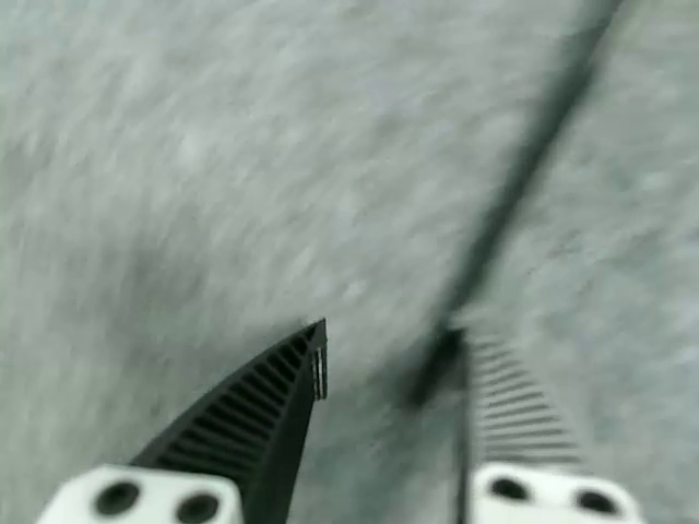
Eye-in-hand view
Input: Is the spot at pixel (250,461) more in the foreground than the spot at pixel (129,231)? (yes/no)
Output: yes
Input: Is the spot at pixel (537,505) more in the foreground than the spot at pixel (16,307)? (yes/no)
Output: yes
Input: Can you estimate how far the spot at pixel (537,505) is from the spot at pixel (16,307)? Give it in inches. Number only.
Output: 5.3
Input: Need depth of the spot at pixel (28,171) from the camera. Give it in inches. Number only.
Output: 5.2
Input: The spot at pixel (52,132) — depth? Give it in inches. Number only.
Output: 5.2
Input: Estimate how far from the lens the spot at pixel (73,343) is. Give it in inches. Number only.
Output: 5.3
Input: Next, the distance between the spot at pixel (28,171) and the spot at pixel (73,343). Give it in inches. Number only.
Output: 1.9
